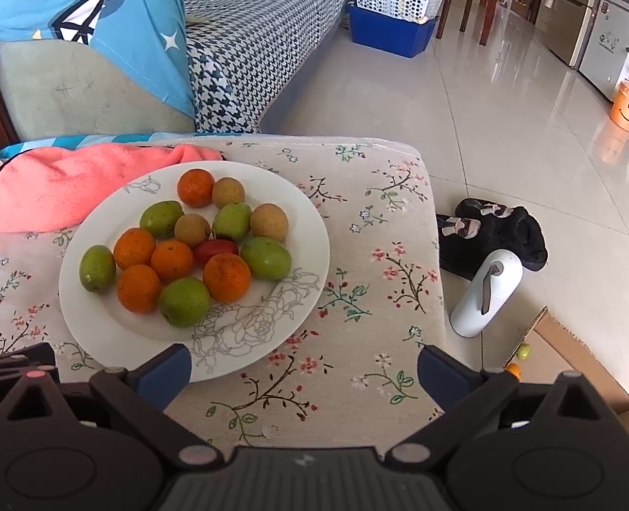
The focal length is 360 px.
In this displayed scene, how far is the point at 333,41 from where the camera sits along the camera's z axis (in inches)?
61.12

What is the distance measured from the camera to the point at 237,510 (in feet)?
0.138

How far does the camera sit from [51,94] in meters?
0.363

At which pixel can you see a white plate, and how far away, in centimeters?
(309,228), 27.4 centimeters

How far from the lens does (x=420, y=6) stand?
4.118 feet

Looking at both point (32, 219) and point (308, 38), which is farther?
point (308, 38)

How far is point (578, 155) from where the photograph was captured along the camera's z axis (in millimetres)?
1101

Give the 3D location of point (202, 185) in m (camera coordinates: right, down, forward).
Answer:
(-0.091, -0.058, 0.283)

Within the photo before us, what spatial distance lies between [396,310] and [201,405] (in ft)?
0.475

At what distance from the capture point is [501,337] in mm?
607

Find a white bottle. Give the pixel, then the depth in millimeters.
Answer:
(484, 296), 501 millimeters

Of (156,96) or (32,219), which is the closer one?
(32,219)

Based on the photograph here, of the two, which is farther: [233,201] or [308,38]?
[308,38]

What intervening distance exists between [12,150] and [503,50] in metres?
2.601

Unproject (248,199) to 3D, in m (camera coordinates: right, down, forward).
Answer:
(-0.055, -0.047, 0.300)

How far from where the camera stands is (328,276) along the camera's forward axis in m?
0.265

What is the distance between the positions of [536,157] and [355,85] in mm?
698

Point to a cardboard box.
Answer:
(571, 364)

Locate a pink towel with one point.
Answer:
(66, 185)

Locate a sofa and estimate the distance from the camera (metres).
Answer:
(260, 34), 0.629 metres

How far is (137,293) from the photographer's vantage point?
0.701 ft

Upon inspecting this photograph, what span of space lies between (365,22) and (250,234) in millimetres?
1636
